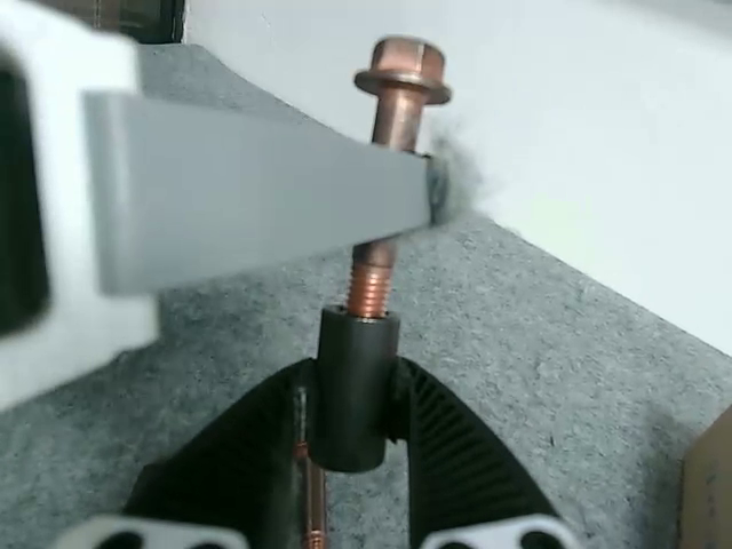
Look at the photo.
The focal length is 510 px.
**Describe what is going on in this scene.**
A copper-coloured bolt is held by a grey gripper part coming from the left, with its threaded end at the top of a dark cylinder between two black ribbed fingers. Behind them is a grey, felt-like surface with a white area beyond it. Part of a brown box shows at the right edge.

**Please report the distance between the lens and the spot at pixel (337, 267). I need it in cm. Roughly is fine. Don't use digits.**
Thirty-seven centimetres

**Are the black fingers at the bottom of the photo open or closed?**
They are closed on a dark cylinder.

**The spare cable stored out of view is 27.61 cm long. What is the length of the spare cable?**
27.61 cm

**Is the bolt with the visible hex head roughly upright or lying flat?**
Roughly upright

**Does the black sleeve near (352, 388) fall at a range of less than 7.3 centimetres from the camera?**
Nope

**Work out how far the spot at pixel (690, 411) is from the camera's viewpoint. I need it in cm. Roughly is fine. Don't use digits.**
Thirty-five centimetres

